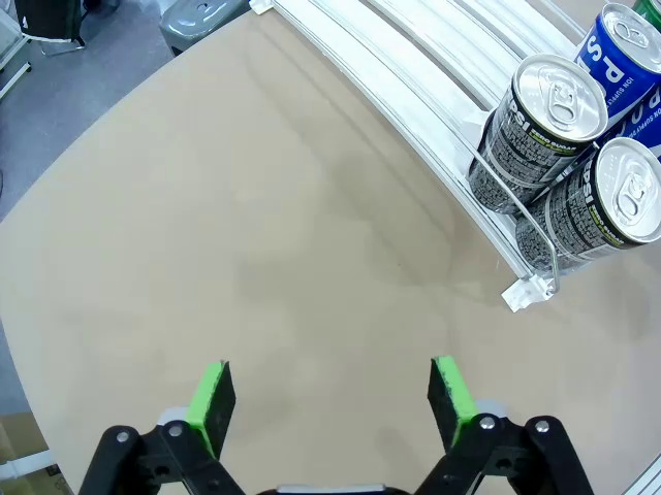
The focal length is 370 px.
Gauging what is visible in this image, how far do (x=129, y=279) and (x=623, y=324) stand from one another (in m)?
0.414

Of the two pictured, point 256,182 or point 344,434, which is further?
point 256,182

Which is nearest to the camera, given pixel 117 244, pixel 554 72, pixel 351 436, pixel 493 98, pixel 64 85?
pixel 554 72

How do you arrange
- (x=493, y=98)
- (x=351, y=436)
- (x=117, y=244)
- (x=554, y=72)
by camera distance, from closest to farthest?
(x=554, y=72), (x=351, y=436), (x=493, y=98), (x=117, y=244)

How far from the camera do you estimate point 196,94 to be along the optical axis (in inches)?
12.23

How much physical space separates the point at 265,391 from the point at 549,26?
424 mm

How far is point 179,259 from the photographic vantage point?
0.930 ft

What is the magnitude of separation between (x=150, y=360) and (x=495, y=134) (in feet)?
0.974

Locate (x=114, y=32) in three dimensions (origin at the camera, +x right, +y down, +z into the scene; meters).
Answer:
(-1.154, -1.154, 1.484)

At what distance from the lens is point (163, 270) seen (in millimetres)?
283

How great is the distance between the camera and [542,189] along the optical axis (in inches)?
7.96

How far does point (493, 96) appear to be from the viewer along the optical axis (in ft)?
0.893

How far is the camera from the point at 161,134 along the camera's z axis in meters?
0.307

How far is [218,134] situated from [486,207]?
226 mm

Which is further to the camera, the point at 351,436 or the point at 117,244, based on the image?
the point at 117,244

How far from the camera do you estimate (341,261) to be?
10.58 inches

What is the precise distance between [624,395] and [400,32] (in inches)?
14.75

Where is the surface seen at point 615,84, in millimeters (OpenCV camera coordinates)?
(156, -92, 148)

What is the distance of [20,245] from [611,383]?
58.9cm

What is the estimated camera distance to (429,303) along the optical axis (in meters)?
0.256

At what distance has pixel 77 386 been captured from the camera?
0.274 meters

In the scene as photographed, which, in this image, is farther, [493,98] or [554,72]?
[493,98]

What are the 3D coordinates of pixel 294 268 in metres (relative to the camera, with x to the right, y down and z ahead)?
(-0.028, 0.013, 0.272)
